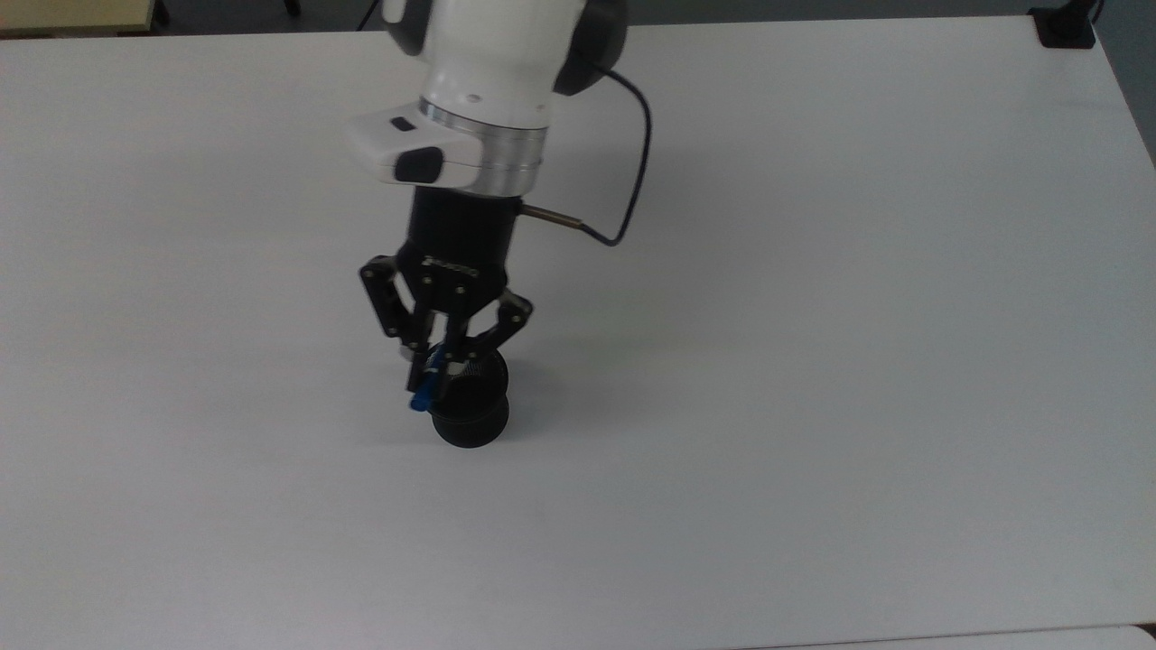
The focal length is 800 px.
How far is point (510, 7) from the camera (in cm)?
47.3
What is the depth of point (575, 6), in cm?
50.1
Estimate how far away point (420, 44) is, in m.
0.540
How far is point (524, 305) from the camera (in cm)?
59.9
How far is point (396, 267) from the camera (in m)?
0.590
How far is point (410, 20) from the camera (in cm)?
52.8
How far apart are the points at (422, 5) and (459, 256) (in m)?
0.163
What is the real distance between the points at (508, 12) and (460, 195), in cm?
12.9
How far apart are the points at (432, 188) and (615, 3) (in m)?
0.200
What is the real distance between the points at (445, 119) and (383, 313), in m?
0.166
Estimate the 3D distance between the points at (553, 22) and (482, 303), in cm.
20.3
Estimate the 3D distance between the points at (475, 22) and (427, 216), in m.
0.131
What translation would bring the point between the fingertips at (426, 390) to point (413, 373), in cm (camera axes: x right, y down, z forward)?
-0.7, -1.5, -1.7
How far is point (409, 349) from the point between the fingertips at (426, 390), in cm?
4.0
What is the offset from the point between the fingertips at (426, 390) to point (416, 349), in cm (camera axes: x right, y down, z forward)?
-0.2, -3.3, -2.7
